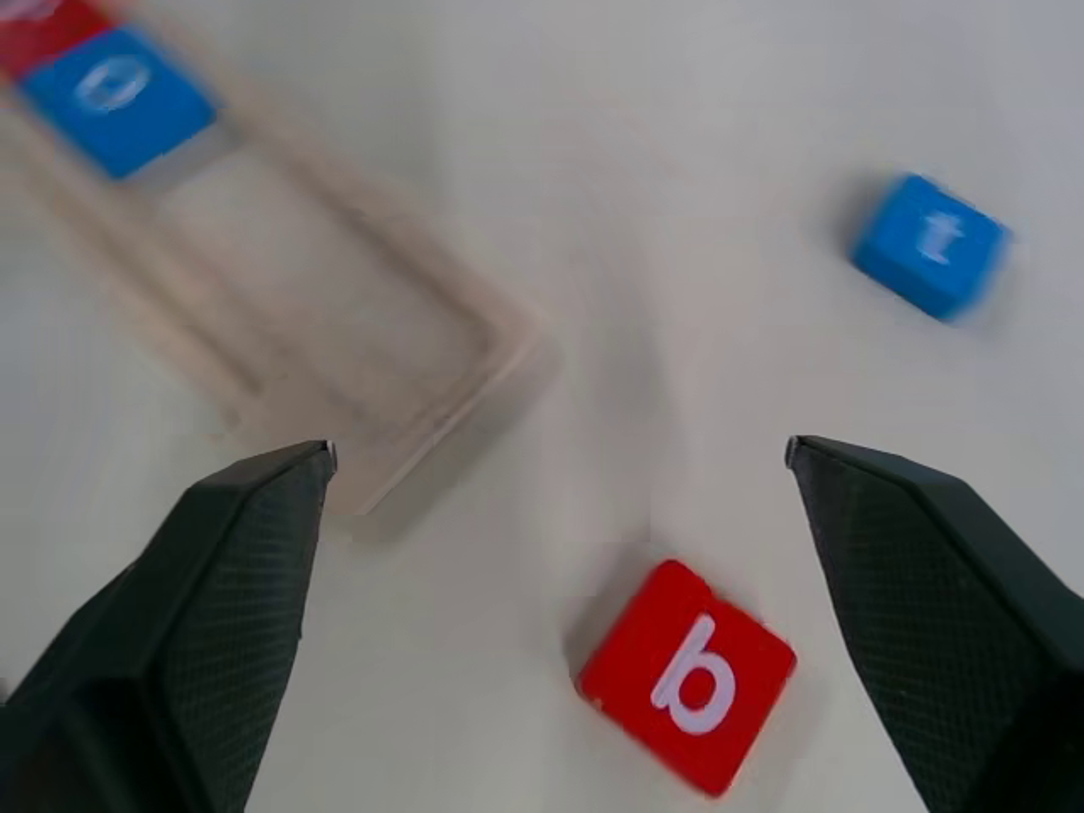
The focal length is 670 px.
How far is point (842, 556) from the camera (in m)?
0.09
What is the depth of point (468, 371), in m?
0.16
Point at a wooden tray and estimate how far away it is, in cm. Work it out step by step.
Pixel: (280, 278)
Edge pixels: (158, 348), (326, 155)
Span in the image = √((326 − 158)² + (348 − 155)²) = 256 px
Real span ≈ 6.7 cm
Distance from the camera = focal length × real span / span in the image = 670 × 6.7 / 256 = 17.5 cm
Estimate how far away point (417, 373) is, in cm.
16.1
